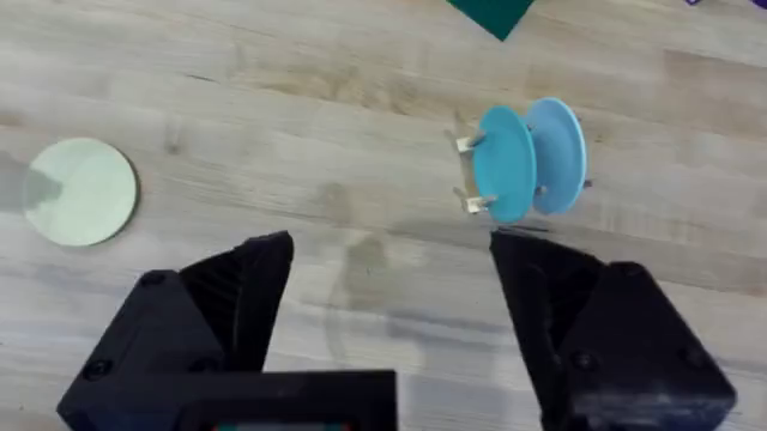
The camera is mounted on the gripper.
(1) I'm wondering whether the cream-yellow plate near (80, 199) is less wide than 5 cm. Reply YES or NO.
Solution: NO.
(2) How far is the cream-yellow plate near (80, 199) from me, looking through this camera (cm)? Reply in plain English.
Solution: Depth: 46.7 cm.
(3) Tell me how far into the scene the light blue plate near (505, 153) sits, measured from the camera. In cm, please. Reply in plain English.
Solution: Somewhere near 42.7 cm.
